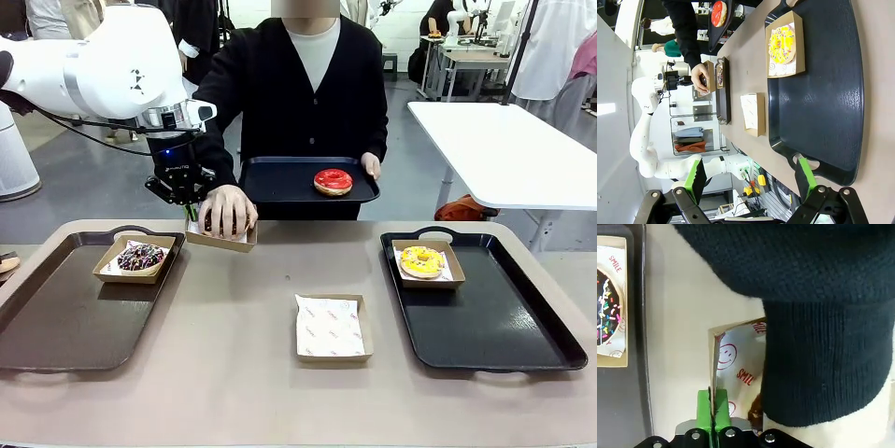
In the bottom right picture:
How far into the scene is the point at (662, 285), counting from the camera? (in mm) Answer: 284
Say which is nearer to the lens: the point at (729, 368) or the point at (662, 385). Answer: point at (729, 368)
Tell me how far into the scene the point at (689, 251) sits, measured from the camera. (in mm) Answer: 279
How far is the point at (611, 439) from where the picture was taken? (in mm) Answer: 336
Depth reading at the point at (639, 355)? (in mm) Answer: 299
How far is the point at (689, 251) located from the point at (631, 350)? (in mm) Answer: 143
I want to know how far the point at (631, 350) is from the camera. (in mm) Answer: 295
